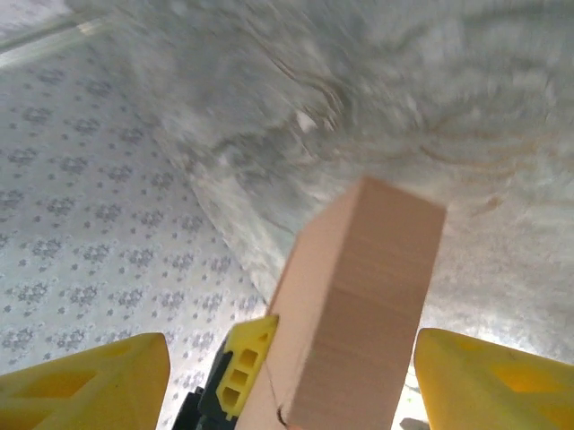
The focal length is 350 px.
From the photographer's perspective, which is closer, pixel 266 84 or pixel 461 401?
pixel 461 401

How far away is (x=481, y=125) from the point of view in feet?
0.557

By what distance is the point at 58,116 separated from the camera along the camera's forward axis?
70.5 cm

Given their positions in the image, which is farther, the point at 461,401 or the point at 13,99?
the point at 13,99

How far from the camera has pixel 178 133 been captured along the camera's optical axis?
22.70 inches

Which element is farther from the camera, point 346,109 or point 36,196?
point 36,196

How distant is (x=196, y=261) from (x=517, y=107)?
726 mm

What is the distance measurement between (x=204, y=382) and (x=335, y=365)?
29.68 inches

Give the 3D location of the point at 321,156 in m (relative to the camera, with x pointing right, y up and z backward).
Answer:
(0.028, 0.050, -0.294)

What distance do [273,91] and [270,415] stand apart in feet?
0.778

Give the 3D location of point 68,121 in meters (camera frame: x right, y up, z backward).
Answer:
(-0.451, 0.193, -0.712)

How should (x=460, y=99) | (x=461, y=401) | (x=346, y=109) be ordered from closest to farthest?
1. (x=461, y=401)
2. (x=460, y=99)
3. (x=346, y=109)

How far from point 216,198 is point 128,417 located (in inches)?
22.18

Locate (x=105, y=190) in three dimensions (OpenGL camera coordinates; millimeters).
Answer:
(-383, 53, -729)

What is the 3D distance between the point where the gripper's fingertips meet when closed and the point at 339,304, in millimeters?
43

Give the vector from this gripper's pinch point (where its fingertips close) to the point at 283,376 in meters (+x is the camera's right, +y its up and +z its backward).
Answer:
(-0.003, -0.033, -0.054)

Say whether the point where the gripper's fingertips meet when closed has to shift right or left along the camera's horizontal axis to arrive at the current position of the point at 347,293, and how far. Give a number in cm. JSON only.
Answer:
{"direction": "right", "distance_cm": 2.2}

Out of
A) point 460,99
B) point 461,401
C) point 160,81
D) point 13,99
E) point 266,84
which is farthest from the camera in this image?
point 13,99

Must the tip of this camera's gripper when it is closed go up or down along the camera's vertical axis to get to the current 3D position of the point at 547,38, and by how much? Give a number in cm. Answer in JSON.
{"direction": "up", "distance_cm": 10.2}

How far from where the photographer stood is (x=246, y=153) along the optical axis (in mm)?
410

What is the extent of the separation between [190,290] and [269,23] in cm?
64.9

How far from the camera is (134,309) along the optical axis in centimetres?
73.4

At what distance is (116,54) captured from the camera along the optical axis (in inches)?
23.41

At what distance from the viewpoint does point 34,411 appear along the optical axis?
0.192ft

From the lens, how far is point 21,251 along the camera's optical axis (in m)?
0.664

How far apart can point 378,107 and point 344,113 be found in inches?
1.21

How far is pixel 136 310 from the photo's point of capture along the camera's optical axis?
28.95 inches
